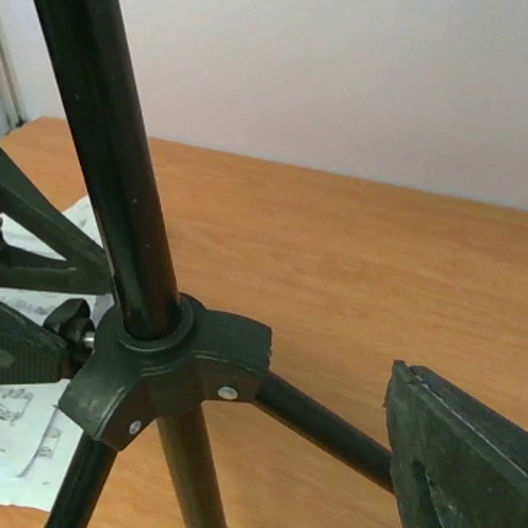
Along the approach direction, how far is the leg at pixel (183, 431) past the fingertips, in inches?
To be level with the leg at pixel (183, 431), the gripper must still advance 2.9 in.
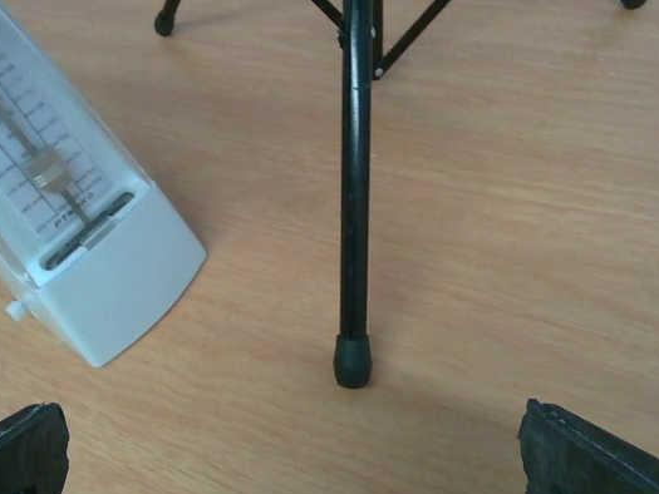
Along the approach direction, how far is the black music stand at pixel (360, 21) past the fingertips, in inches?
To be level with the black music stand at pixel (360, 21), the gripper must still advance 6.1 in.
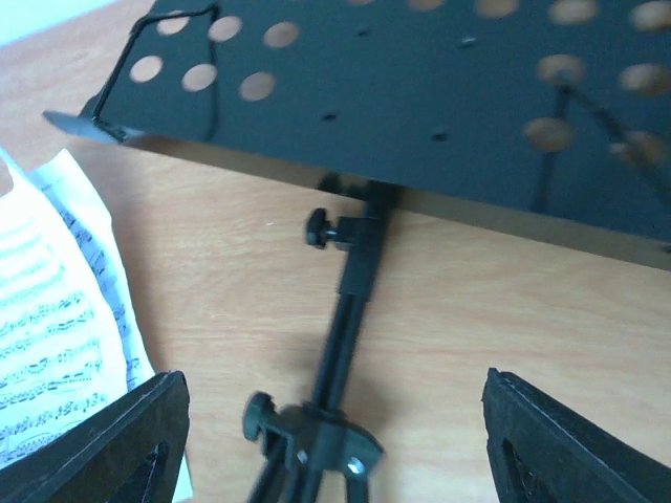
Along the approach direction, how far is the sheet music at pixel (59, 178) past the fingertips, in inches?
To be level with the sheet music at pixel (59, 178), the gripper must still advance 10.3 in.
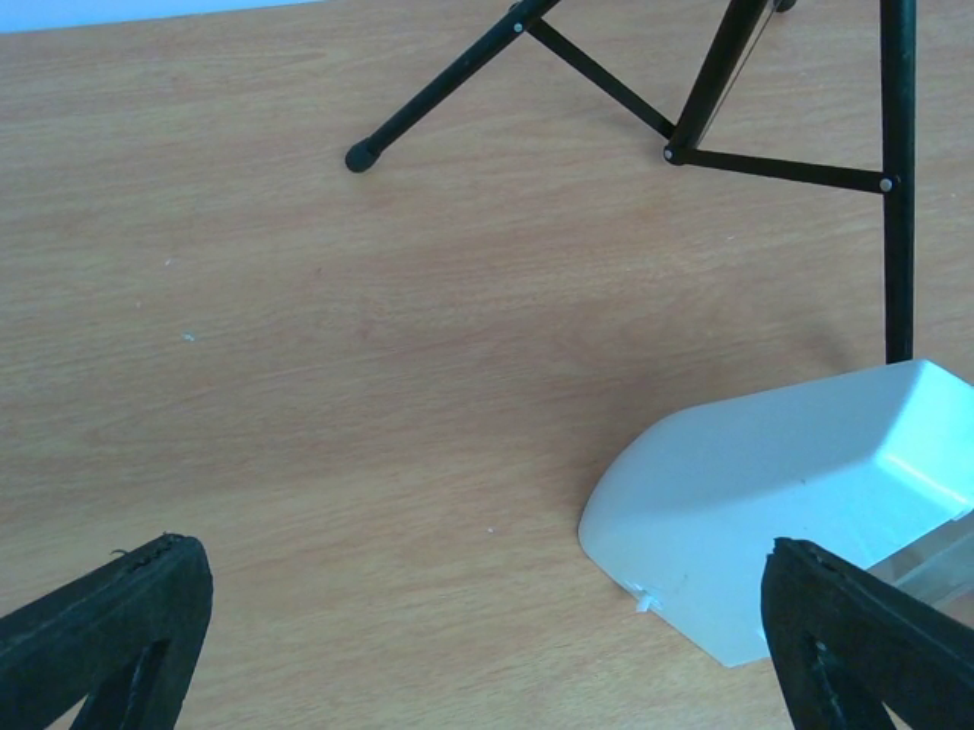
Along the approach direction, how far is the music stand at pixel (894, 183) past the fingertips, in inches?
To be level with the music stand at pixel (894, 183), the gripper must still advance 9.0 in.
